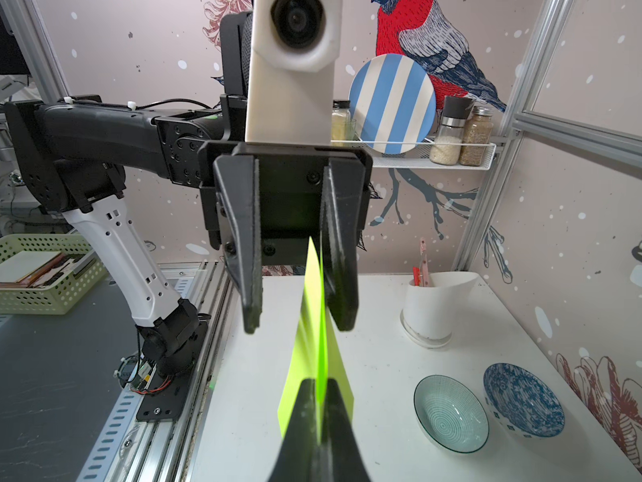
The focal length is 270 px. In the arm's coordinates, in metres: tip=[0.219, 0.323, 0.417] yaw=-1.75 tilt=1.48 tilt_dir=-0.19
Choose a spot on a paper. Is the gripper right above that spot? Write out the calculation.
Paper: pixel (317, 362)
Spot straight below the gripper: (318, 392)
Error right in the image: about -0.002 m
Error up in the image: about 0.001 m
Image right, in the arm's axes = (cos(yaw), sin(yaw)) = (cos(-1.75), sin(-1.75)) = (-0.178, -0.984)
Image up, in the arm's axes = (-sin(yaw), cos(yaw)) = (0.984, -0.178)
Move = error right * image right + error up * image up = -0.002 * (-0.178, -0.984) + 0.001 * (0.984, -0.178) = (0.001, 0.002) m
Goal = tip + move = (0.219, 0.323) + (0.001, 0.002) = (0.220, 0.325) m
Distance to move = sqrt(0.001^2 + 0.002^2) = 0.002 m
Lined up (within 0.02 m)? 0.002 < 0.02, so yes
